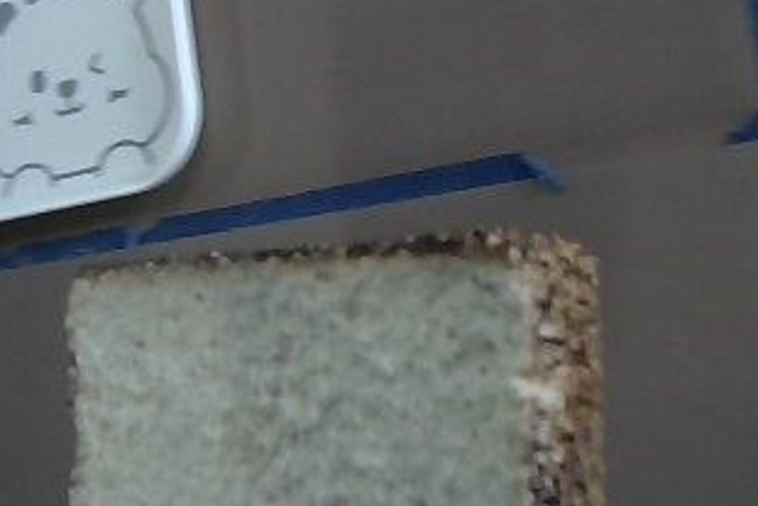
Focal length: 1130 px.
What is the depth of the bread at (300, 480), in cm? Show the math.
Actual span ≈ 7.7 cm
Edges: (74, 480), (602, 480)
Span in pixels = 602 - 74 = 528 px
Distance = focal length · actual span / span in pixels = 1130 · 7.7 / 528 = 16.5 cm
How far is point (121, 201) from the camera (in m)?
0.479
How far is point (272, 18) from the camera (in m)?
0.452
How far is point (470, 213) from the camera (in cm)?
40.6
